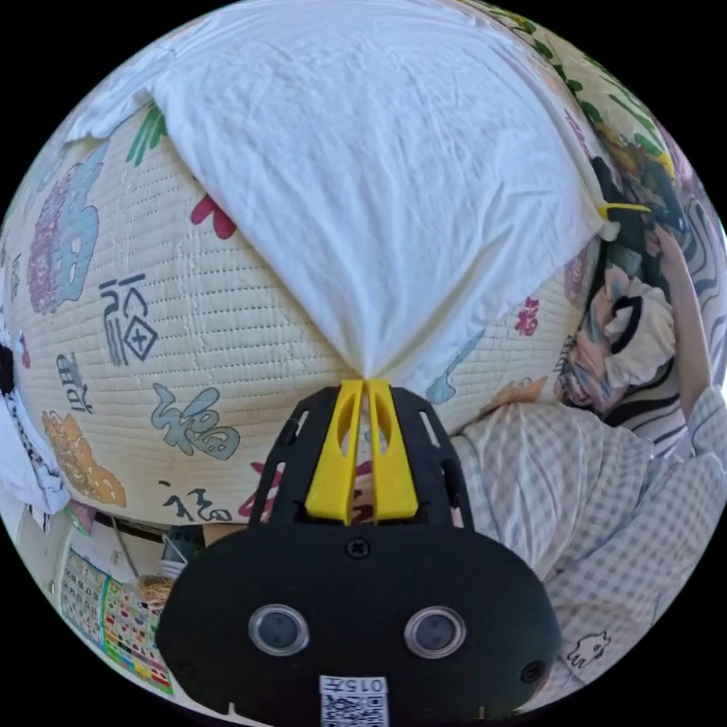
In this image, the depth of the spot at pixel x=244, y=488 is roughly 8 in.
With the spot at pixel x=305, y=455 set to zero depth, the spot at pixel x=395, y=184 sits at 2 in.
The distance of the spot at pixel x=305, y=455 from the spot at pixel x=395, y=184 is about 7 in.
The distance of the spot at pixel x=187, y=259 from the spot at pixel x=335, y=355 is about 5 in.
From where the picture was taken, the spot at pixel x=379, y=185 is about 5 in away.
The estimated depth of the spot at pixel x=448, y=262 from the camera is 7 in.
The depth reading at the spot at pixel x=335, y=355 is 7 in.
